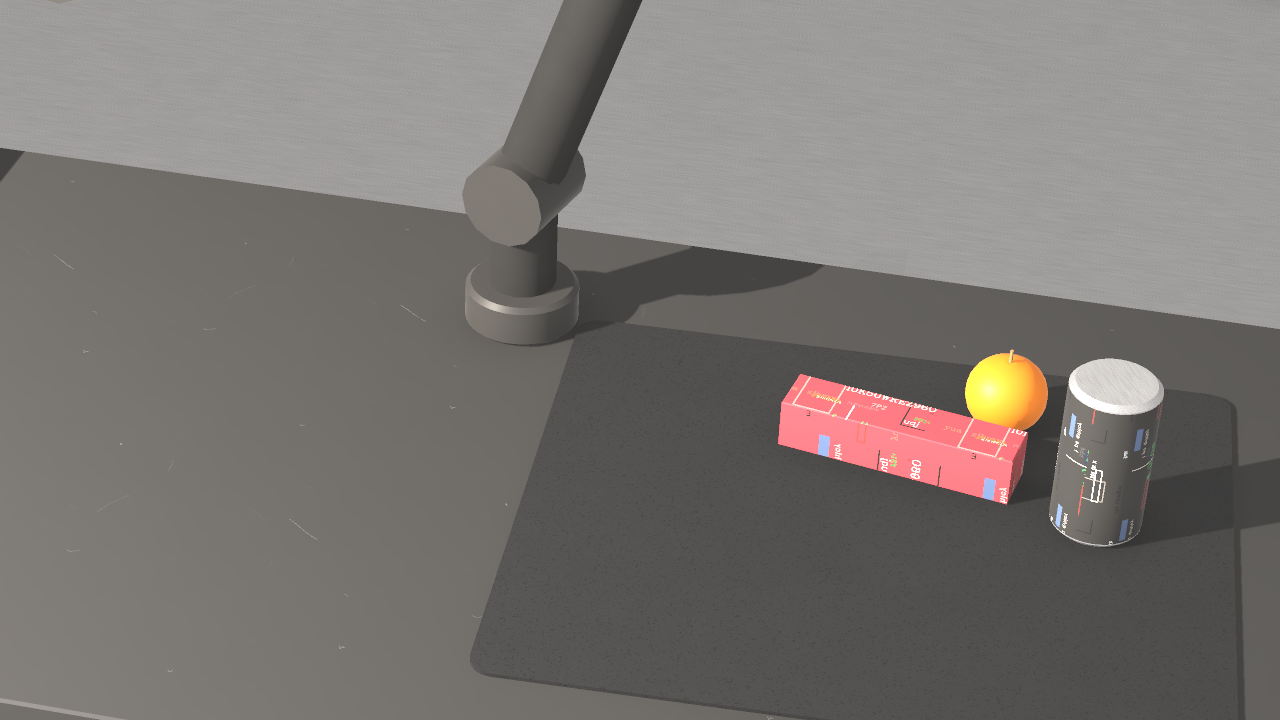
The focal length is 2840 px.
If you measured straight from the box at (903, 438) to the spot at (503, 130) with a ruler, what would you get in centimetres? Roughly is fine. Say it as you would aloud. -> two hundred fourteen centimetres
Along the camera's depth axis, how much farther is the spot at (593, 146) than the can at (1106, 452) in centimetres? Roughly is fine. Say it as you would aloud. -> two hundred thirteen centimetres
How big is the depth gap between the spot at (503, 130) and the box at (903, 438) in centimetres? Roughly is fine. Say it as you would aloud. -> two hundred seven centimetres
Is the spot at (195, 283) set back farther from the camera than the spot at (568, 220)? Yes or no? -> no
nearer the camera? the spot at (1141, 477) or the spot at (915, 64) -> the spot at (1141, 477)
